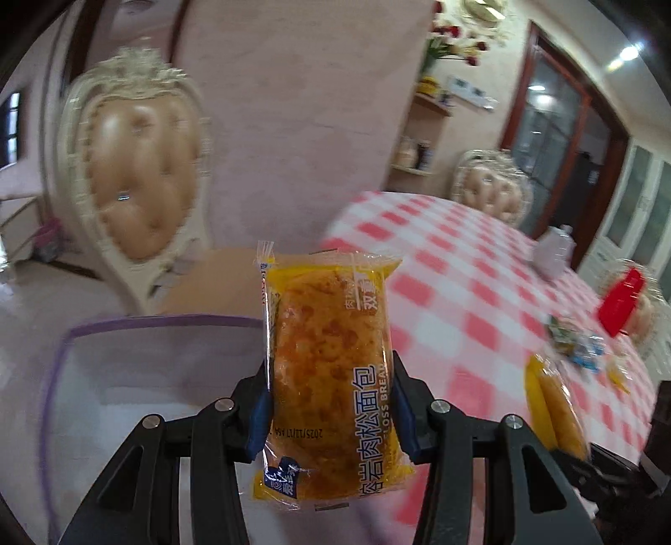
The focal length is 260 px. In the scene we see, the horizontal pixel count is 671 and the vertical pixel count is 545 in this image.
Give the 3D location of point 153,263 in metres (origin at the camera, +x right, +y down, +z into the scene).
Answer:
(-0.419, -0.063, 0.508)

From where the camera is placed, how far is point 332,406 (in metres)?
0.09

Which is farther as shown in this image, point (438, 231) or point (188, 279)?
point (188, 279)

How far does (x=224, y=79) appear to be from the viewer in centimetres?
68.8

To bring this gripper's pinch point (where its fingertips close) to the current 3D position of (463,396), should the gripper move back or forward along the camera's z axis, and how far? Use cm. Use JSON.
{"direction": "forward", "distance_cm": 7.4}

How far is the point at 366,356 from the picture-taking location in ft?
0.33

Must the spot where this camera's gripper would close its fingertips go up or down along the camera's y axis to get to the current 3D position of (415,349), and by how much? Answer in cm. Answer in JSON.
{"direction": "down", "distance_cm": 2.4}

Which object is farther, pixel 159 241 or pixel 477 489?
pixel 159 241

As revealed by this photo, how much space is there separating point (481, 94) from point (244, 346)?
1.62 meters

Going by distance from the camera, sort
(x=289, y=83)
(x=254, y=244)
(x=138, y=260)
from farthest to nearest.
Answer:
(x=254, y=244)
(x=289, y=83)
(x=138, y=260)

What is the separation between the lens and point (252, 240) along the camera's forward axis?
45.54 inches

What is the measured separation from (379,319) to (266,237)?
112.0 cm

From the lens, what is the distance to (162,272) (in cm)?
55.3

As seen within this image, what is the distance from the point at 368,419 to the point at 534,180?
2070 mm

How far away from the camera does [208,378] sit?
0.26m

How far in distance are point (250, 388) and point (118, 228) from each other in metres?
0.46

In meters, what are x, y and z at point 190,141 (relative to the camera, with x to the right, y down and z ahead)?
(-0.343, -0.366, 0.490)

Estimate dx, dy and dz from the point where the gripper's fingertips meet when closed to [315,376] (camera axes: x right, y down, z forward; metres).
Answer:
(-0.006, -0.001, -0.034)

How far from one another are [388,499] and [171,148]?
661mm

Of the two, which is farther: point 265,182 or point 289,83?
point 265,182

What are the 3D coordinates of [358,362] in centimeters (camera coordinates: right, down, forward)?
(1.1, 2.8, 9.8)

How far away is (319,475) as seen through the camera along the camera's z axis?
8.2 centimetres

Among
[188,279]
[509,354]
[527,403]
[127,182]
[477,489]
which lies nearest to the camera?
[477,489]

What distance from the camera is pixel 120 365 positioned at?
208mm

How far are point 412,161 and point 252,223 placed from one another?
78.5 centimetres

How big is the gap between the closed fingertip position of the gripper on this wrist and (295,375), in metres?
0.04

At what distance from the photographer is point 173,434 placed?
0.209ft
